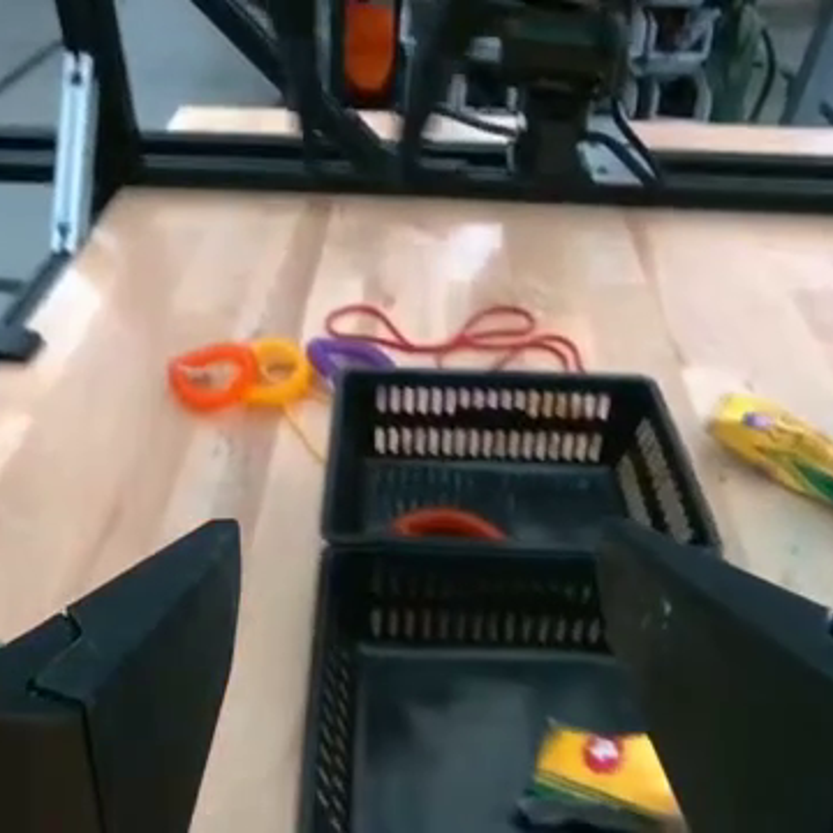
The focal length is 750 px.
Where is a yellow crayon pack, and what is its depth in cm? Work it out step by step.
Position in the image: (773, 440)
Opposite edges: (796, 489), (826, 435)
Size in the image = √((826 - 796)² + (489 - 435)²) = 62 px
Real size ≈ 3.1 cm
Depth = focal length · real size / size in the image = 750 · 3.1 / 62 = 37.5 cm
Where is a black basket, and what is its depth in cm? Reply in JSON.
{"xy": [533, 450], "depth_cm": 38.8}
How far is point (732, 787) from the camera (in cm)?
7.5
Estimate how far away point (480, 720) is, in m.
0.29
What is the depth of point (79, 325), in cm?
49.3
